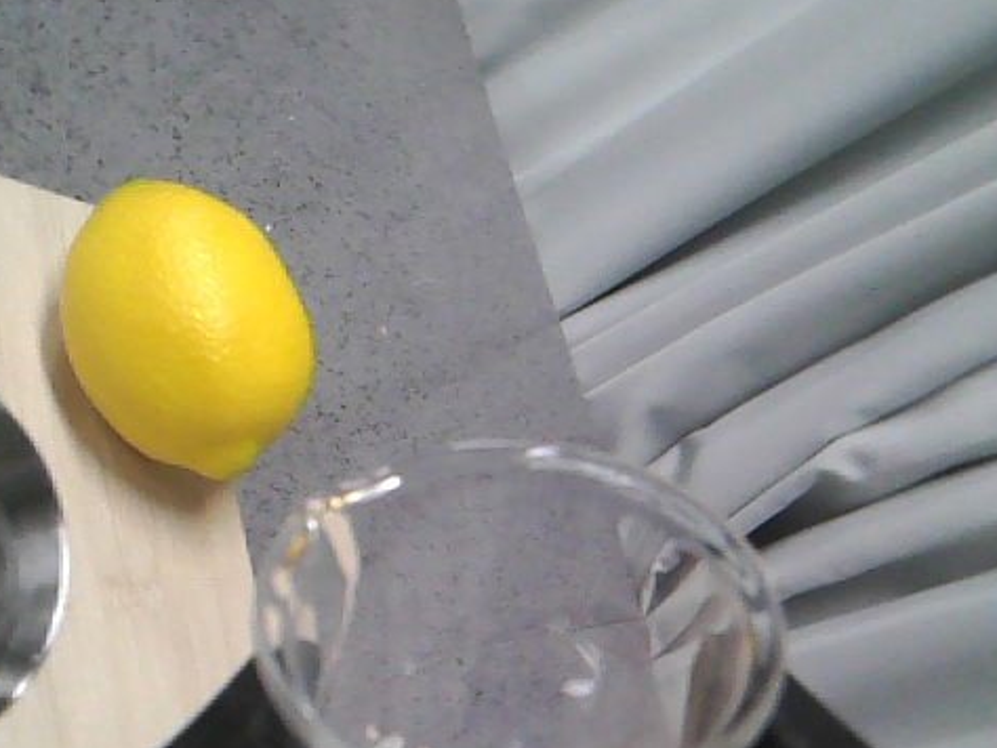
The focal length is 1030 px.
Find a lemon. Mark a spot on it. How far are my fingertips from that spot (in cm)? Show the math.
Where the fingertips would meet: at (522, 713), depth ≈ 11.7 cm
Lemon: at (184, 318), depth ≈ 27.5 cm
Forward = object depth - fingertip depth = 27.5 - 11.7 = 15.8 cm
Right of the fingertips ≈ -8.9 cm
Down from the fingertips ≈ -6.3 cm
Total distance = sqrt(forward^2 + right^2 + down^2) = sqrt(15.8^2 + (-8.9)^2 + (-6.3)^2) = 19.2 cm
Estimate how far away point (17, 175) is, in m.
0.344
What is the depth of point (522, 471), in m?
0.120
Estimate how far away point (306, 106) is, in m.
0.513
